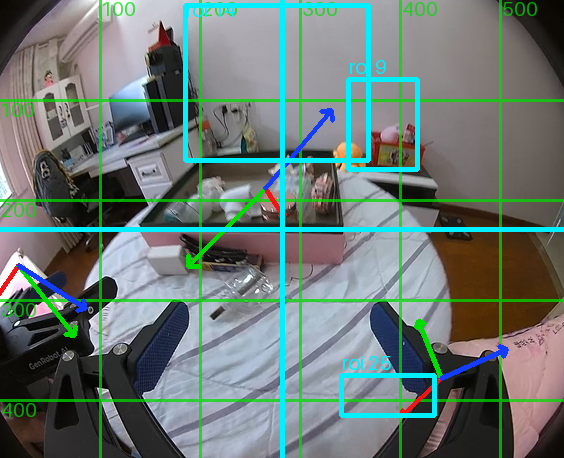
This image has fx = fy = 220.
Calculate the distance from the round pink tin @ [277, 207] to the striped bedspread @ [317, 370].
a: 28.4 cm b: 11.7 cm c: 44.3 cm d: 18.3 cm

d

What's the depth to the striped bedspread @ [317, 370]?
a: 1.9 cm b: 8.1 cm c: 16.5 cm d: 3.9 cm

c

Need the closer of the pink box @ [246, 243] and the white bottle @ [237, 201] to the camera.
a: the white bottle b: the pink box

b

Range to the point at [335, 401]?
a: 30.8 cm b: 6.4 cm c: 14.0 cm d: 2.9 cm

c

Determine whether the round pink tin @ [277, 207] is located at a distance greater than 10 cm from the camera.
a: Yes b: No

a

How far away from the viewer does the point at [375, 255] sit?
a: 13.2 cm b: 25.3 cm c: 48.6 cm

b

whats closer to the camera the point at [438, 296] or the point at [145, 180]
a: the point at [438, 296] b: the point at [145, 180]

a

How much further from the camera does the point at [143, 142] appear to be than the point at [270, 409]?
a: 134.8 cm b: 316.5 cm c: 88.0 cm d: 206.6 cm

c

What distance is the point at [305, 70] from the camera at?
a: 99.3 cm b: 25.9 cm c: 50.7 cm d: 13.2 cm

a

